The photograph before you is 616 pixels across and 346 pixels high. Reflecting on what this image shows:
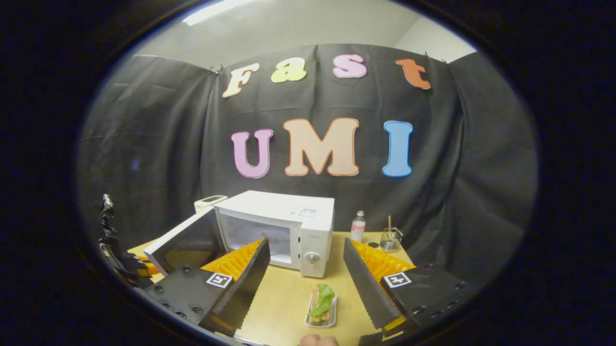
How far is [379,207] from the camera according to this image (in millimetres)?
669

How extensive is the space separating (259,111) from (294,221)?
61.4 cm

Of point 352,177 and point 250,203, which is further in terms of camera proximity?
point 352,177

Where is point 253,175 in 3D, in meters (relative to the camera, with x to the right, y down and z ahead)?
(-0.281, -0.010, 0.748)

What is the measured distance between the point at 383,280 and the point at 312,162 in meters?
0.64

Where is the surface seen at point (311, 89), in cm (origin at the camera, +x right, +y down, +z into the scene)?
(1.2, -45.5, 59.9)

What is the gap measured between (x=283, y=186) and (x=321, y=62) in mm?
748

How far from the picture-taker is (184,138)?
714 millimetres

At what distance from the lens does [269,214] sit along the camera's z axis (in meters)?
0.43

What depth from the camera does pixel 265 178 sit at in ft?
2.44

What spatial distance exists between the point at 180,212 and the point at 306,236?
0.96 m

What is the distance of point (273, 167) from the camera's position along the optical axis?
0.72 metres

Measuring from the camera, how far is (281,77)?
1.978 feet

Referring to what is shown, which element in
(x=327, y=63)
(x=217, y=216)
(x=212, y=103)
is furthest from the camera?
(x=212, y=103)

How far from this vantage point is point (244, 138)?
71.8cm

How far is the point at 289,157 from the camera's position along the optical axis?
2.286 feet

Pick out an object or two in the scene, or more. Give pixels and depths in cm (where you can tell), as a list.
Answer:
- small bottle [357,226]: 59.5 cm
- glass [390,240]
- door [185,244]
- microwave [289,226]: 39.9 cm

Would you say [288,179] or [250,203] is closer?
[250,203]
